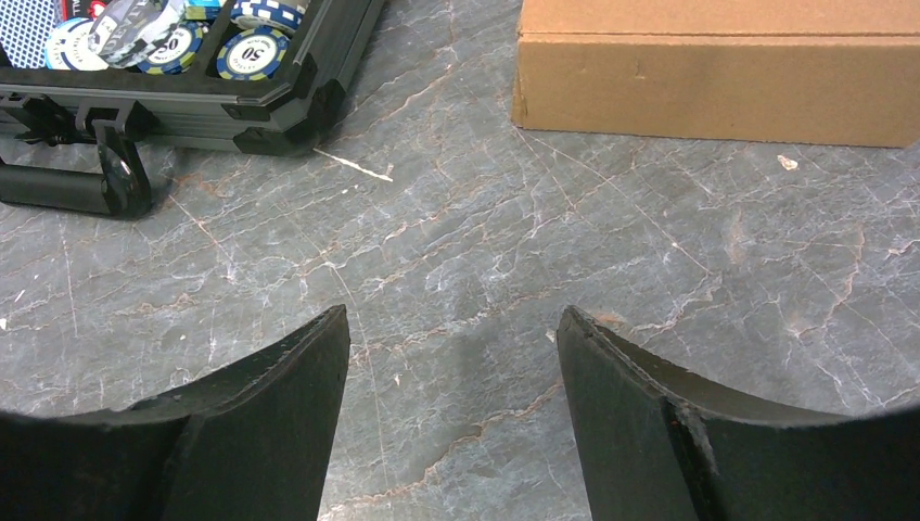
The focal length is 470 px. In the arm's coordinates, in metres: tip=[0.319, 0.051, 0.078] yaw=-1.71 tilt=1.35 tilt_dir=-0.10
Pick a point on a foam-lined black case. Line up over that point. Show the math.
Foam-lined black case: at (116, 107)
Where the gripper would land: (481, 366)
Error right in the image ≈ -0.181 m
Error up in the image ≈ 0.130 m
Image right, in the arm's axes = (cos(yaw), sin(yaw)) = (cos(-1.71), sin(-1.71)) = (-0.139, -0.990)
Image up, in the arm's axes = (-sin(yaw), cos(yaw)) = (0.990, -0.139)
Move = error right * image right + error up * image up = -0.181 * (-0.139, -0.990) + 0.130 * (0.990, -0.139) = (0.154, 0.161) m
Target = tip + move = (0.319, 0.051) + (0.154, 0.161) = (0.473, 0.212) m
Length of the move = sqrt(0.154^2 + 0.161^2) = 0.223 m
Already lined up (within 0.02 m)? 0.223 >= 0.02, so no
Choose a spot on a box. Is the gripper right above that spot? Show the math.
Box: at (793, 71)
Where the gripper would land: (481, 366)
Error right in the image ≈ 0.140 m
Error up in the image ≈ 0.104 m
Image right, in the arm's axes = (cos(yaw), sin(yaw)) = (cos(-1.71), sin(-1.71)) = (-0.139, -0.990)
Image up, in the arm's axes = (-sin(yaw), cos(yaw)) = (0.990, -0.139)
Move = error right * image right + error up * image up = 0.140 * (-0.139, -0.990) + 0.104 * (0.990, -0.139) = (0.083, -0.153) m
Target = tip + move = (0.319, 0.051) + (0.083, -0.153) = (0.402, -0.102) m
Length of the move = sqrt(0.083^2 + (-0.153)^2) = 0.174 m
Lined up (within 0.02 m)? 0.174 >= 0.02, so no
